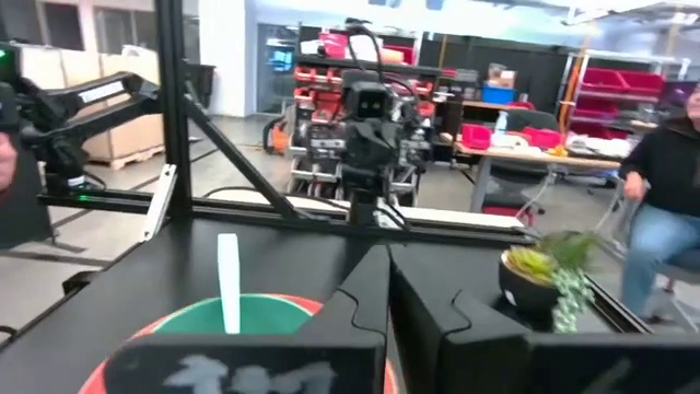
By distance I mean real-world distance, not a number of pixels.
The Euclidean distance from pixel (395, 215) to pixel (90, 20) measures 4.83 m.
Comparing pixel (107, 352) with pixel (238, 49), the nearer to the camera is pixel (107, 352).
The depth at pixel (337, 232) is 0.67 m.
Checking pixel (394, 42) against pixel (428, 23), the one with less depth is pixel (394, 42).
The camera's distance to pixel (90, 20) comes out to 3.90 m.
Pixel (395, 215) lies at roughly 0.69 m from the camera.
